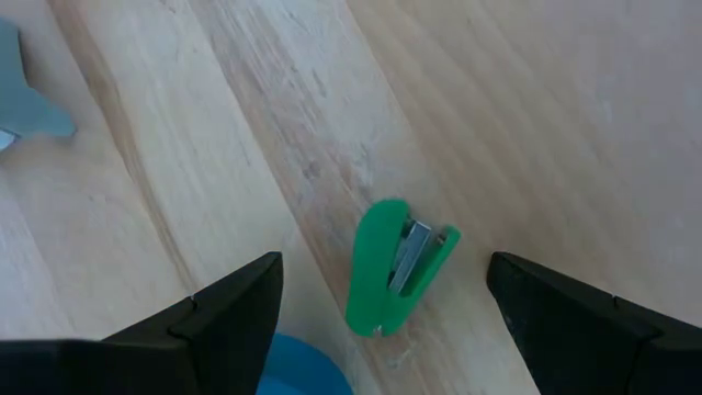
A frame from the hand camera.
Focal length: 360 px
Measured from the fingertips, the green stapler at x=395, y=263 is 1.2 centimetres away.
